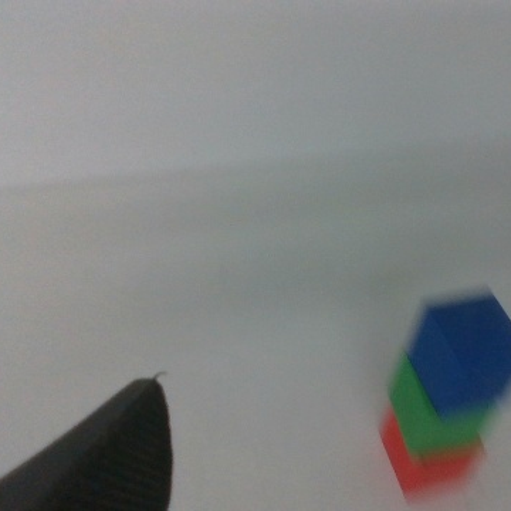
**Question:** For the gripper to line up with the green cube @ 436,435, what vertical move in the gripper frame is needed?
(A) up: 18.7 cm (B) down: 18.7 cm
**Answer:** B

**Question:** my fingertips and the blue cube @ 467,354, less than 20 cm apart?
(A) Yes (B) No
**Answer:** B

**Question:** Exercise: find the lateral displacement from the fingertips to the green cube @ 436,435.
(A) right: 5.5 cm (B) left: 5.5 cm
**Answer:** A

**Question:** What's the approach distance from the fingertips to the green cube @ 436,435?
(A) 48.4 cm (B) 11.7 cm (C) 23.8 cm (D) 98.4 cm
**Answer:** C

